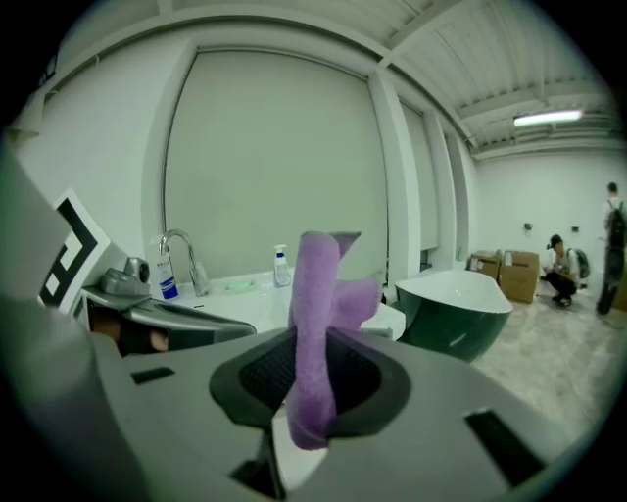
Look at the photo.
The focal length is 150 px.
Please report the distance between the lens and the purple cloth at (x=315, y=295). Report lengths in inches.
roughly 4in
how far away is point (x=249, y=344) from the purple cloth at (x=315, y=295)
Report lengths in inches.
roughly 2in
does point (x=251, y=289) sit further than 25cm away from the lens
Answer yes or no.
yes
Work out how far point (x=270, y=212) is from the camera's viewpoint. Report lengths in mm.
roughly 793mm
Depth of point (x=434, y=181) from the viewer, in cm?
roughly 145cm
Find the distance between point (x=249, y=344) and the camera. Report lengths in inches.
roughly 3in
